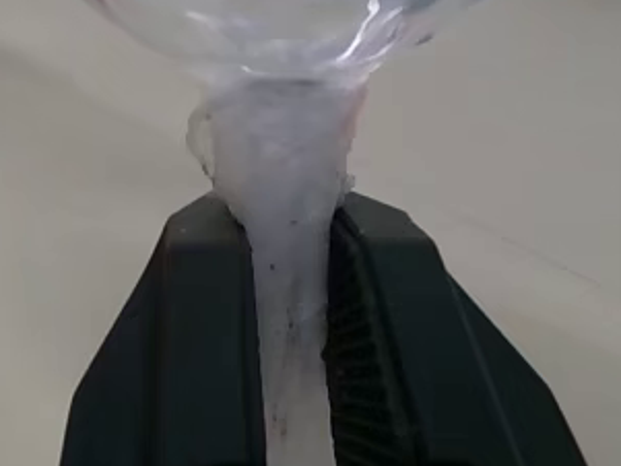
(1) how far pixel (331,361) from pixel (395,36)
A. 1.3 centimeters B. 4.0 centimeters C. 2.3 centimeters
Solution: B
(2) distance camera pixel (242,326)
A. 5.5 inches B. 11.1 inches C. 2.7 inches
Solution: C
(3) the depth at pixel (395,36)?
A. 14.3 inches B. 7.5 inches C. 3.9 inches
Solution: C
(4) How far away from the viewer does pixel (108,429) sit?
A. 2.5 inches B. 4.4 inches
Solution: A
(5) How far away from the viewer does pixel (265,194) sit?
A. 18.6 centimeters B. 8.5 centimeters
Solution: B
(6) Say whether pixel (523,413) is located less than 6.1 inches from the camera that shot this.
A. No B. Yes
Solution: B
